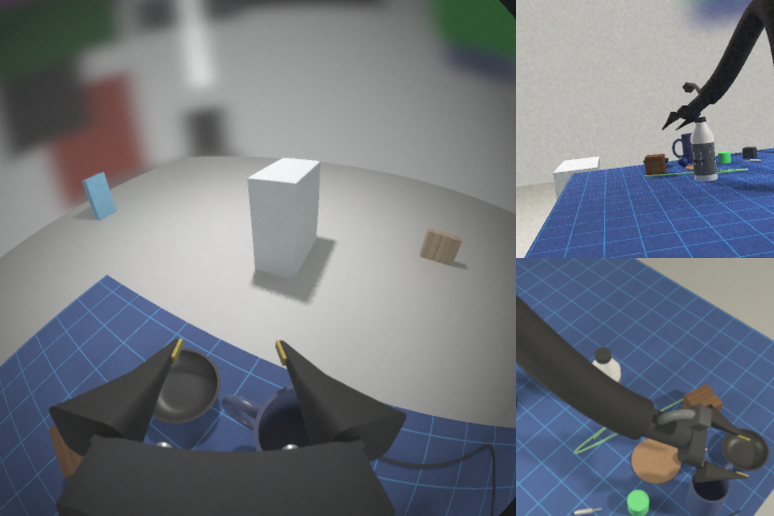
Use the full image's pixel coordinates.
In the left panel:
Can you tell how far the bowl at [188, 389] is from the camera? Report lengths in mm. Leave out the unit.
221
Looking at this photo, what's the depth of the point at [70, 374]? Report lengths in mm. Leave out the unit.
217
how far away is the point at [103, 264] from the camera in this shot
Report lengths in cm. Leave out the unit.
177.1
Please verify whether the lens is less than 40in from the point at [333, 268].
nope
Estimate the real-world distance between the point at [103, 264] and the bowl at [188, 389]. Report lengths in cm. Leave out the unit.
202.7
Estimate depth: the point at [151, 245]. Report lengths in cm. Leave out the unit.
198.1
